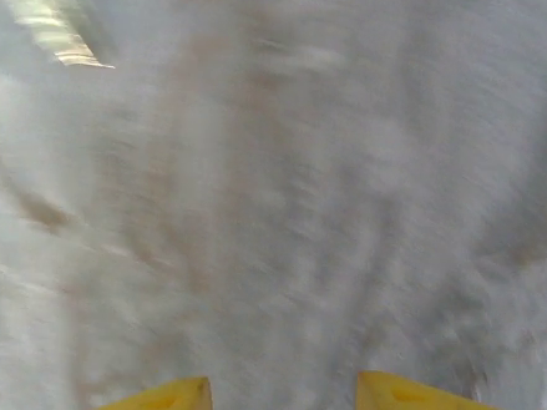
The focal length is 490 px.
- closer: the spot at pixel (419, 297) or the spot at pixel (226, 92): the spot at pixel (226, 92)
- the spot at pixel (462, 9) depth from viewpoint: 0.131 m
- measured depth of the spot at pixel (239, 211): 0.121 m
